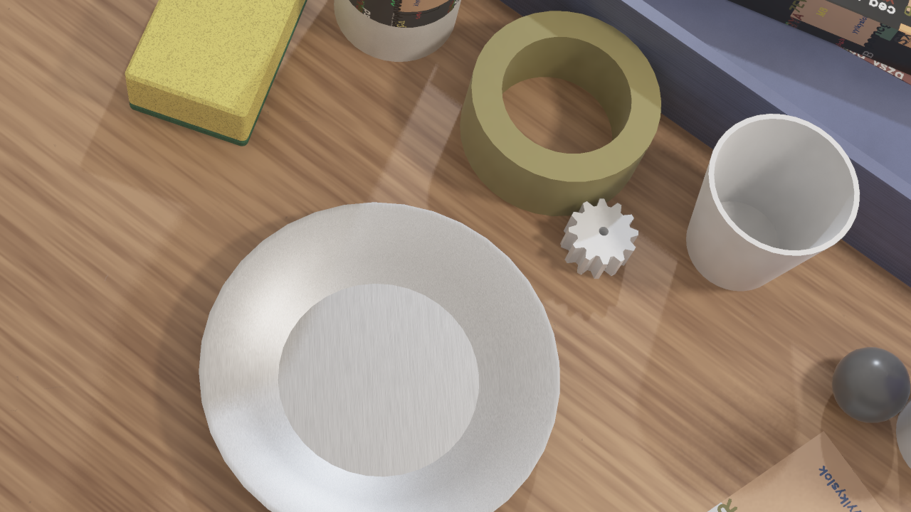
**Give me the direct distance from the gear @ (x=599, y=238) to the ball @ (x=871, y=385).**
About 17.0cm

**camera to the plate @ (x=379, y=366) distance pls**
About 80.1cm

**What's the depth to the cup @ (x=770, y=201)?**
About 85.8cm

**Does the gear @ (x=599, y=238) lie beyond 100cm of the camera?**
Nope

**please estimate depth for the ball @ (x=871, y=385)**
About 79.7cm

